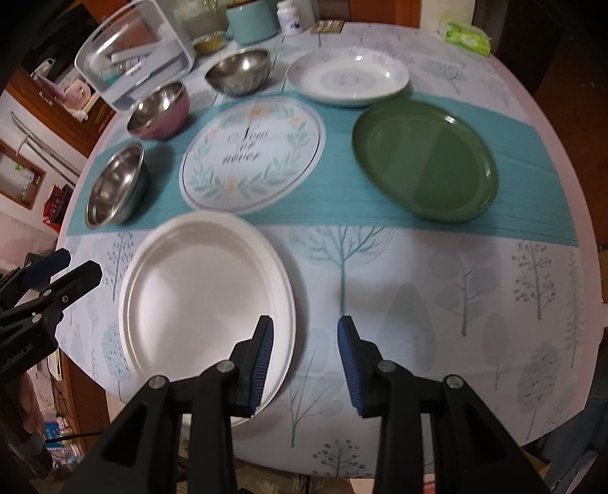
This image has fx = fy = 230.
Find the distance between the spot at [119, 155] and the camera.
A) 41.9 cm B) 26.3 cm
B
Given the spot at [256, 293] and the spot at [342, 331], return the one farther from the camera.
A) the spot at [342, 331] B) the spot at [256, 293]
B
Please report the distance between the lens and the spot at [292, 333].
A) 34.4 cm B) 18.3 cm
B
